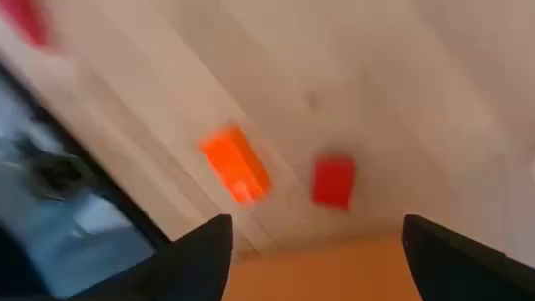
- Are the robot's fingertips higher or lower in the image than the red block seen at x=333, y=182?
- The robot's fingertips are lower in the image.
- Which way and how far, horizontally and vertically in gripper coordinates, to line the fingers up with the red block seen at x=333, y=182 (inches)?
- It's 0.8 inches to the right and 1.5 inches down.
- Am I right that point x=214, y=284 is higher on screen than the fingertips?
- No.
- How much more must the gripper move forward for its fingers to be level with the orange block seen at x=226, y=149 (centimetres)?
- Close to 15.5 centimetres.
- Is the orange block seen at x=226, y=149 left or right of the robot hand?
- left
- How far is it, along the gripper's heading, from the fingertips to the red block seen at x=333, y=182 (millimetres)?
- 130 millimetres along the approach axis.
